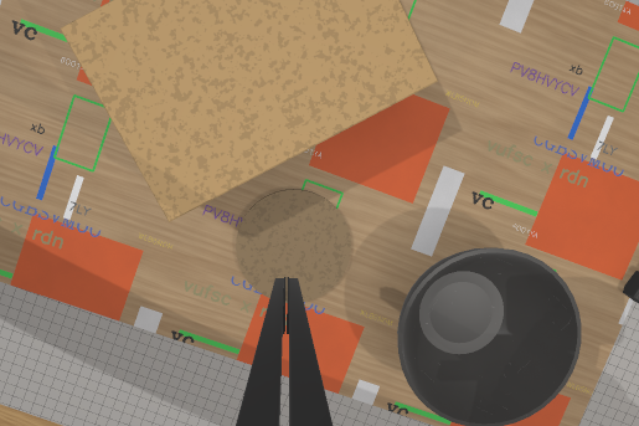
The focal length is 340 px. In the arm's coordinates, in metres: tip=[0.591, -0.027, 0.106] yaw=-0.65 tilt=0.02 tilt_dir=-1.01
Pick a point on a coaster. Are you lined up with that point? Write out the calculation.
Coaster: pixel (293, 242)
Spot straight below the gripper: (284, 230)
Offset right in the image ≈ 0.007 m
Offset up in the image ≈ -0.010 m
Image right, in the arm's axes = (cos(yaw), sin(yaw)) = (cos(-0.65), sin(-0.65)) = (0.796, -0.605)
Image up, in the arm's axes = (-sin(yaw), cos(yaw)) = (0.605, 0.796)
Move = offset right × image right + offset up × image up = 0.007 × (0.796, -0.605) + (-0.010) × (0.605, 0.796) = (0.000, -0.012) m
New position = tip + move = (0.591, -0.027) + (0.000, -0.012) = (0.591, -0.039) m
Distance to move = √(0.000² + (-0.012)²) = 0.012 m
Lined up (within 0.02 m)? 0.012 < 0.02, so yes
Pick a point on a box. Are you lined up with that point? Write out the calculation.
Box: pixel (252, 51)
Spot straight below the gripper: (284, 230)
Offset right in the image ≈ -0.020 m
Offset up in the image ≈ 0.119 m
Image right, in the arm's axes = (cos(yaw), sin(yaw)) = (cos(-0.65), sin(-0.65)) = (0.796, -0.605)
Image up, in the arm's axes = (-sin(yaw), cos(yaw)) = (0.605, 0.796)
Move = offset right × image right + offset up × image up = -0.020 × (0.796, -0.605) + 0.119 × (0.605, 0.796) = (0.056, 0.107) m
New position = tip + move = (0.591, -0.027) + (0.056, 0.107) = (0.647, 0.080) m
Distance to move = √(0.056² + 0.107²) = 0.121 m
Lined up (within 0.02 m)? 0.121 ≥ 0.02, so no
